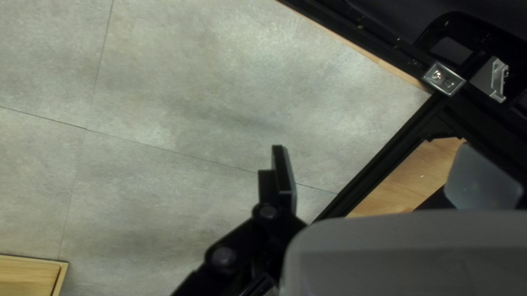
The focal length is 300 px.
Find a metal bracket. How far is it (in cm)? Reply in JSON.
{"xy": [444, 79], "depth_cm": 28.6}
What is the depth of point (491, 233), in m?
0.079
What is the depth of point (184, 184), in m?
0.331
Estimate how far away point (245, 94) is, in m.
0.270
